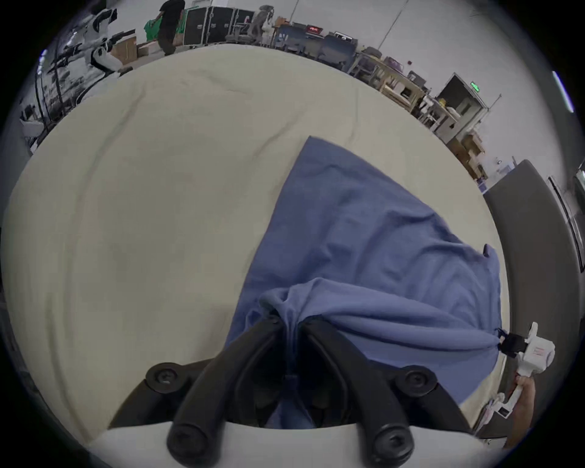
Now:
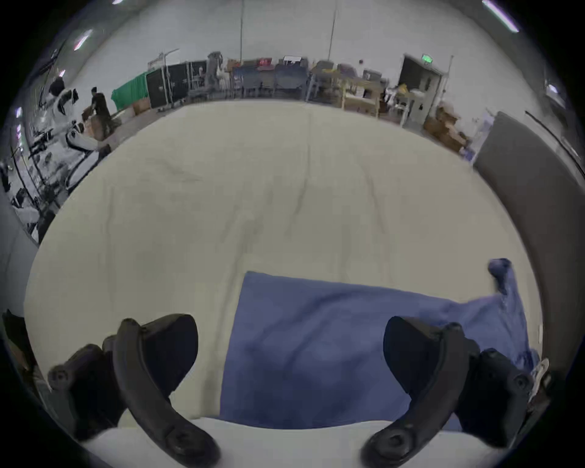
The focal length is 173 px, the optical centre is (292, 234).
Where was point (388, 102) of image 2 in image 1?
[422, 110]
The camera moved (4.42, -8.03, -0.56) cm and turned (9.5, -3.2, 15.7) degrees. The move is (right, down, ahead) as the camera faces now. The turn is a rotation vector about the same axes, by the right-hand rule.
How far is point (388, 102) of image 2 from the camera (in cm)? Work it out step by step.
Match in image 1: (422, 110)
Lens distortion: too large to triangulate
Depth ≈ 270.6 cm
